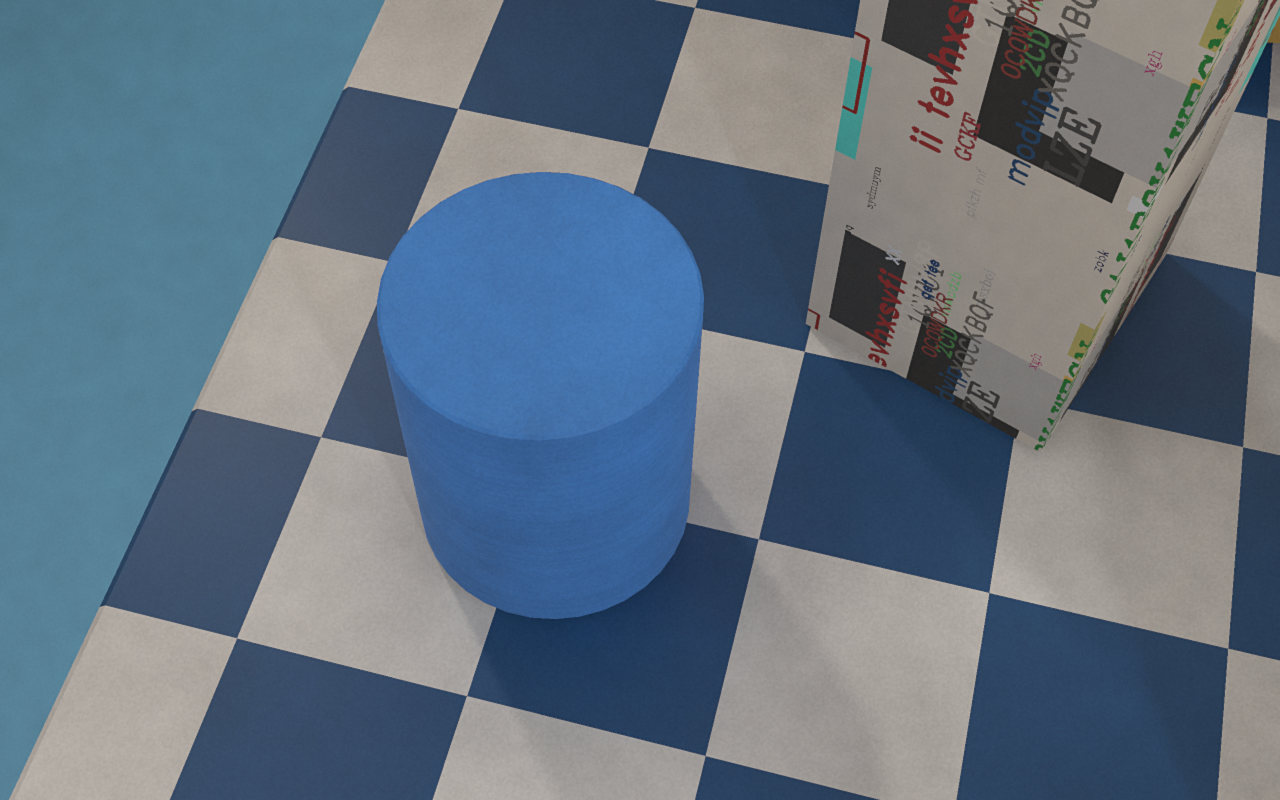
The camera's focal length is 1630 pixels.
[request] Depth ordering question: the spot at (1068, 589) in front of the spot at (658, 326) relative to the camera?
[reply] no
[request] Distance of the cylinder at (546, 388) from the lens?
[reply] about 11.7 in
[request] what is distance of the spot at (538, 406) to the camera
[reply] about 11.7 in
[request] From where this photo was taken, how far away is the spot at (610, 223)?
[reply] about 12.5 in
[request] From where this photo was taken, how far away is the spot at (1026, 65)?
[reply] about 11.7 in
